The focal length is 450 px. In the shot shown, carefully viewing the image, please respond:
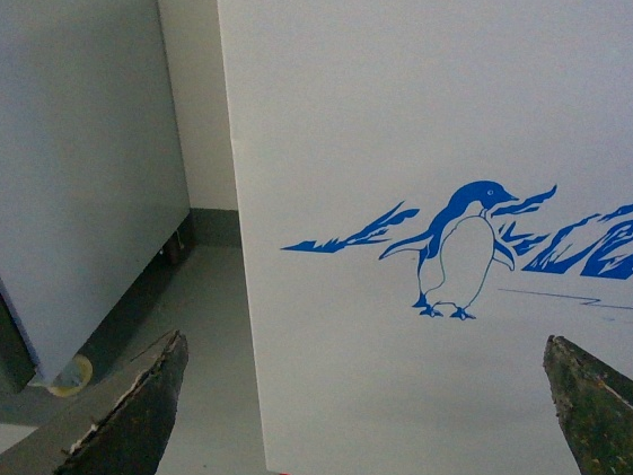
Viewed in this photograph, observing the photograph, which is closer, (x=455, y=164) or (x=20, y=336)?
(x=455, y=164)

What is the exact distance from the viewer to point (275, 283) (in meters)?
0.408

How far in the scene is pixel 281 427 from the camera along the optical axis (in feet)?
1.687

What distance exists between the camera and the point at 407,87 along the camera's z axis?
1.013 ft

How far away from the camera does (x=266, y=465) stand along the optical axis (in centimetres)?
56.6

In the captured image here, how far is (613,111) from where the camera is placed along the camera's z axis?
293 mm

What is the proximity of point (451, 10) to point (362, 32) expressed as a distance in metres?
0.057

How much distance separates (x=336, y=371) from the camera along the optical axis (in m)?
0.447

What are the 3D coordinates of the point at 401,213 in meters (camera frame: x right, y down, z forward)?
(0.066, -0.018, 0.351)

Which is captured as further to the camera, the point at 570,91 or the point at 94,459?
the point at 570,91

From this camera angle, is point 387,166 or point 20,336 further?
point 20,336

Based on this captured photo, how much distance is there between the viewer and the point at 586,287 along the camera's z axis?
1.146 ft

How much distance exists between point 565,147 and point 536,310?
136 mm

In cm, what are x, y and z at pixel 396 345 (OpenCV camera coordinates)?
(7.4, 10.0, 41.3)

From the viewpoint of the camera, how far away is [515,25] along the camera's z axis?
0.928 ft

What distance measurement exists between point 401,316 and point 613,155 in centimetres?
20.2

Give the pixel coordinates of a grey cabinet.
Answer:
(64, 168)

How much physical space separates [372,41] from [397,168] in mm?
89
